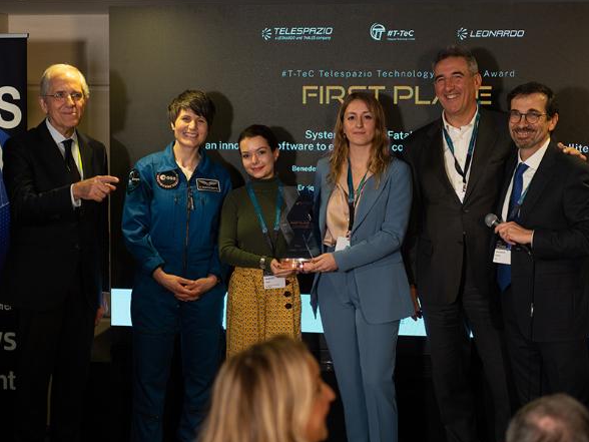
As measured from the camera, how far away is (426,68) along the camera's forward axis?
5.07 m

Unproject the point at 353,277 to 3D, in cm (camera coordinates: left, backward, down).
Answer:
(-27, -444, 26)

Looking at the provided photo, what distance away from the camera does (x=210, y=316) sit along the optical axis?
4.74 m

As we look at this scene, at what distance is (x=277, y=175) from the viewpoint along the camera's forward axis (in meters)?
5.02

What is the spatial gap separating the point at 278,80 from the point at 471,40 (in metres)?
1.05

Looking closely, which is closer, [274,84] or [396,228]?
[396,228]

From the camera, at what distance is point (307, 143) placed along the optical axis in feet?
16.9

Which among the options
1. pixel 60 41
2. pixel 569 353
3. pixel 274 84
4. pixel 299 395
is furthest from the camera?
pixel 60 41

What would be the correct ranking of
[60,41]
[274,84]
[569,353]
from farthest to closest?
[60,41] > [274,84] > [569,353]

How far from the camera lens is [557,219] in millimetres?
4202

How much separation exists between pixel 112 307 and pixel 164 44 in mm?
1497

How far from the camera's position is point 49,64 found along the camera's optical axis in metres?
6.12

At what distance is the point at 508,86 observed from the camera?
16.4 feet

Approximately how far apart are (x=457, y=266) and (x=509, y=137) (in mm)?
660

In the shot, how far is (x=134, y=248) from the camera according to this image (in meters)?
4.64

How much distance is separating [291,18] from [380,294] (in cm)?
167

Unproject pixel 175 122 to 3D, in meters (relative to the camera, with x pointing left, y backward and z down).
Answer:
(0.59, -4.70, -0.49)

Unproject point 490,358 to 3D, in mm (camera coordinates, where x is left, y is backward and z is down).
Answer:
(-923, -4485, 647)

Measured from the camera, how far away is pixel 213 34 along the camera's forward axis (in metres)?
5.16

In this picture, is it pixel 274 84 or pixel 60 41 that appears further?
pixel 60 41

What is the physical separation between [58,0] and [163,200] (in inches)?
64.3

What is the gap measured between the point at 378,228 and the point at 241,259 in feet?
2.19
